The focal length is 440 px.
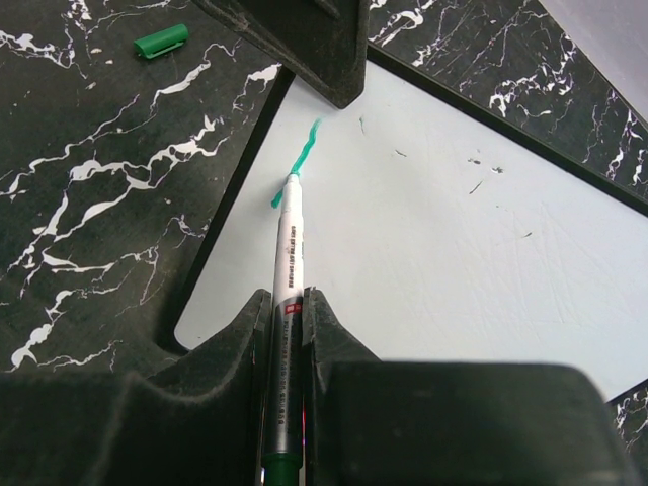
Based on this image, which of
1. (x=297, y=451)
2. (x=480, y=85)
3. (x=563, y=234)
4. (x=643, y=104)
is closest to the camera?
(x=297, y=451)

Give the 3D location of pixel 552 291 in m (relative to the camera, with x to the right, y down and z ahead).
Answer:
(0.124, 0.026, 0.242)

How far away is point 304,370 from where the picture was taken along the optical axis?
11.1 cm

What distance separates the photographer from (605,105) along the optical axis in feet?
1.79

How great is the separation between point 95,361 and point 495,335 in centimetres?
24.9

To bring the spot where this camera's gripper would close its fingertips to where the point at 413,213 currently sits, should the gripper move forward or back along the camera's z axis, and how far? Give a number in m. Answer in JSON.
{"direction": "forward", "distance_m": 0.061}

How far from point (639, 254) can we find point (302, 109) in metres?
0.19

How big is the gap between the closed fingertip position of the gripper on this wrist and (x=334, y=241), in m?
0.08

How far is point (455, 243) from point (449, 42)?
32.4 centimetres

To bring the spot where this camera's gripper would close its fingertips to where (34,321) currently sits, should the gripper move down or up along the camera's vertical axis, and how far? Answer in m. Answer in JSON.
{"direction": "down", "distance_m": 0.030}

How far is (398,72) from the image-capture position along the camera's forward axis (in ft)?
0.56

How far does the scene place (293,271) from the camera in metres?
0.15

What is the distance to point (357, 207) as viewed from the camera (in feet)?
0.68

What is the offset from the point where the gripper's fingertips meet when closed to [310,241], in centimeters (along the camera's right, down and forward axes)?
(0.5, -2.0, 7.3)

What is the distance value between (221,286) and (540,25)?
50.8cm

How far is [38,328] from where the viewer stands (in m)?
0.26

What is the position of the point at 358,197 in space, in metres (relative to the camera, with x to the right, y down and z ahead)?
(0.016, -0.021, 0.205)

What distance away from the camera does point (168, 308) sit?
29.7 centimetres

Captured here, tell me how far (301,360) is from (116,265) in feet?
0.71

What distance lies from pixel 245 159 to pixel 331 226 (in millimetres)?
52

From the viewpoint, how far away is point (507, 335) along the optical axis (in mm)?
263

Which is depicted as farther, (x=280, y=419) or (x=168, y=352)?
(x=168, y=352)

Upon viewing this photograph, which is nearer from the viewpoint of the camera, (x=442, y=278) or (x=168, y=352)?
(x=442, y=278)

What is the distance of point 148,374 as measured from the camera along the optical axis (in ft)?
0.93

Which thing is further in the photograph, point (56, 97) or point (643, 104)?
point (643, 104)

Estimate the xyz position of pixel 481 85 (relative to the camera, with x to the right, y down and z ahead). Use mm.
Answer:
(165, -165, 466)

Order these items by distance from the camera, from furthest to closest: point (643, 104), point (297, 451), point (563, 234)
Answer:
1. point (643, 104)
2. point (563, 234)
3. point (297, 451)
